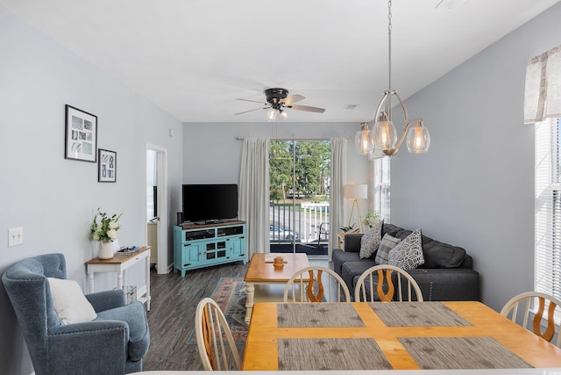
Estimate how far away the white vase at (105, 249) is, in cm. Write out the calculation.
Endpoints: (105, 241), (105, 259)
Physical size ≈ 16.8 cm
Size in the image = 259 - 241 = 18 px
Focal length ≈ 330 px
Depth = focal length · physical size / size in the image = 330 · 16.8 / 18 = 308.0 cm
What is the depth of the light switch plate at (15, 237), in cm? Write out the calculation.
Endpoints: (15, 227), (15, 246)
Physical size ≈ 12.5 cm
Size in the image = 246 - 227 = 19 px
Depth = focal length · physical size / size in the image = 330 · 12.5 / 19 = 217.1 cm
